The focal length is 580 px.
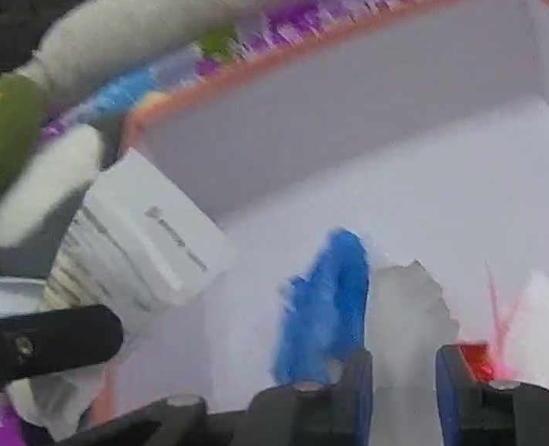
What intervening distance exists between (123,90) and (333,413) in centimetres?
59.1

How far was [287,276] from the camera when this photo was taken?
1.336ft

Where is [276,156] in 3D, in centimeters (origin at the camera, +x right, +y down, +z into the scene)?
(0.1, -5.2, 44.8)

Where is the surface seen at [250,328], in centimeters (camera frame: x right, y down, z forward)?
(-1.7, 7.1, 38.8)

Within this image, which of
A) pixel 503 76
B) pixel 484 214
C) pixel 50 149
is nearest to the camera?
pixel 484 214

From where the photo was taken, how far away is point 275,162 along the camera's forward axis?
45.2 centimetres

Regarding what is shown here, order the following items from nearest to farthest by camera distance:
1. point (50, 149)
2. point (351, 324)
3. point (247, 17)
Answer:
point (351, 324), point (50, 149), point (247, 17)

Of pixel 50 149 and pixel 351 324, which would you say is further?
pixel 50 149

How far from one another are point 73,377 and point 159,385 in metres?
0.128

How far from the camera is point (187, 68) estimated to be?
630 millimetres

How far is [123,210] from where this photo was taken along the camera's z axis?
0.672 ft

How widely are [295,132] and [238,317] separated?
145 mm

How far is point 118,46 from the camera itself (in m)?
0.628

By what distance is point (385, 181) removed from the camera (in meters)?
0.429

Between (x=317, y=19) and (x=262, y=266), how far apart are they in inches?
12.31

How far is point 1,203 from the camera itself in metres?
0.444

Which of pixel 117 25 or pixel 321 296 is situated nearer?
pixel 321 296

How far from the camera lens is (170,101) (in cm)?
40.5

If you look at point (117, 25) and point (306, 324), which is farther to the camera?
point (117, 25)

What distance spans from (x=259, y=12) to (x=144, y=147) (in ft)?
0.967

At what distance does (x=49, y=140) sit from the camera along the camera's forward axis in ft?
1.522

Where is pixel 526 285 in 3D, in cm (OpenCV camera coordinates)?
(15.1, 3.8, 32.2)

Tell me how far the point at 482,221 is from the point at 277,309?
0.497ft
